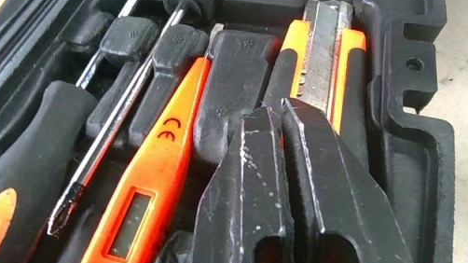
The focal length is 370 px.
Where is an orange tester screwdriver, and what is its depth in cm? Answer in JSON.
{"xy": [147, 190], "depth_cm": 10.4}
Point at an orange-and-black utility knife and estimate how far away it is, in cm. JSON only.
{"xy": [324, 50], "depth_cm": 12.7}
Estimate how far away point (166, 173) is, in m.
0.107
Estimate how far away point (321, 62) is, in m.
0.124
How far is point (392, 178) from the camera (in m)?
0.095
